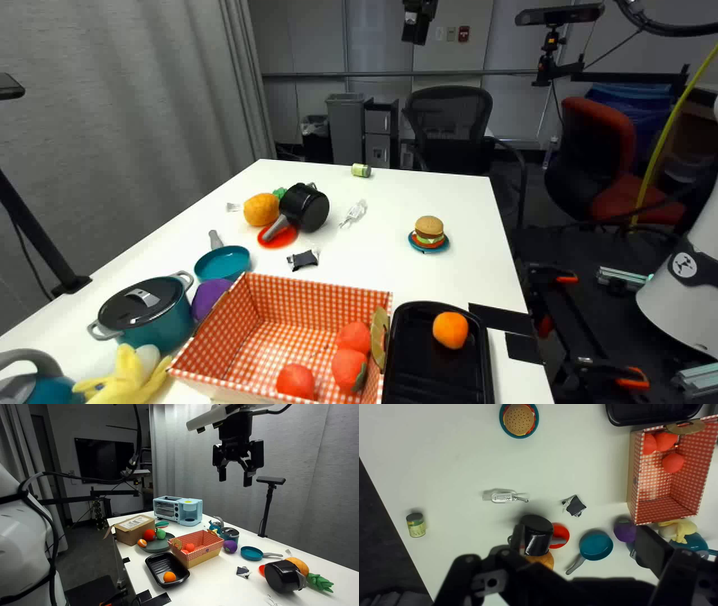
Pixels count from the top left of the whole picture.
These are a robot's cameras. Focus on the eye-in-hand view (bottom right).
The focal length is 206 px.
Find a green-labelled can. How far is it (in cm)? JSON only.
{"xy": [416, 525], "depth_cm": 59.3}
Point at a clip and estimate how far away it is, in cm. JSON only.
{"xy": [521, 499], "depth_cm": 63.0}
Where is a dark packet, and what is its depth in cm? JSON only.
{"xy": [575, 506], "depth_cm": 65.1}
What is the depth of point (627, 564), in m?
0.805
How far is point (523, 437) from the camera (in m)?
0.532
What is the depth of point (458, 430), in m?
0.524
